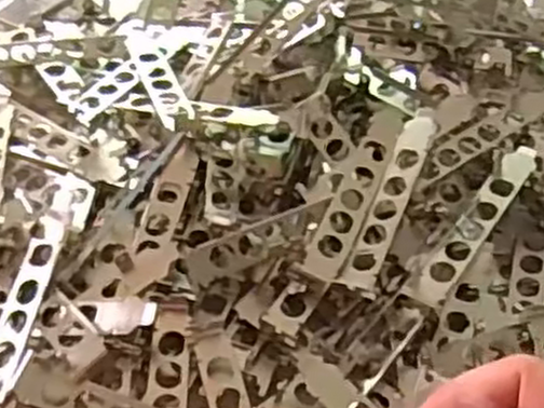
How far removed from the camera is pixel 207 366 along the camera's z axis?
39.2 cm

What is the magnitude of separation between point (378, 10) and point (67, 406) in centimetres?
31.6

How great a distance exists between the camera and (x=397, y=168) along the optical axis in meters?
0.441

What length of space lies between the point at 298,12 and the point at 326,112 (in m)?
0.071

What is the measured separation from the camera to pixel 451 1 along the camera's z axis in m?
0.508

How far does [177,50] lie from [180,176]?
4.37 inches

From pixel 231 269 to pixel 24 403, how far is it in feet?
0.370

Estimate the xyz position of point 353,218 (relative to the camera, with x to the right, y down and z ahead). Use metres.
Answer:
(0.042, 0.007, 0.426)

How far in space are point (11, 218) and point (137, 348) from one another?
0.310 ft

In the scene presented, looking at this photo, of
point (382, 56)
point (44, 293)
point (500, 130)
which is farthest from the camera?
point (382, 56)

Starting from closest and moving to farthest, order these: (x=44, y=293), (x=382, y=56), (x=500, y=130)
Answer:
1. (x=44, y=293)
2. (x=500, y=130)
3. (x=382, y=56)

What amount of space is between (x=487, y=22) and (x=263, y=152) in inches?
6.60

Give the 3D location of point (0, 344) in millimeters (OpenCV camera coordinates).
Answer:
(-123, 64, 389)

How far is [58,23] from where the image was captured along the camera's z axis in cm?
54.5

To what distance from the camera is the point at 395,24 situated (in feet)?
1.719

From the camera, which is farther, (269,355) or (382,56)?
(382,56)

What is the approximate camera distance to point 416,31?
51.7 cm

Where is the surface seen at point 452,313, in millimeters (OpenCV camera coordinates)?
(90, 54, 410)

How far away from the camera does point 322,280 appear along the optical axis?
1.359 feet

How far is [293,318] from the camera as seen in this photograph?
16.12 inches

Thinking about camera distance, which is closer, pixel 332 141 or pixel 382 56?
pixel 332 141

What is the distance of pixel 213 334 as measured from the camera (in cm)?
39.8
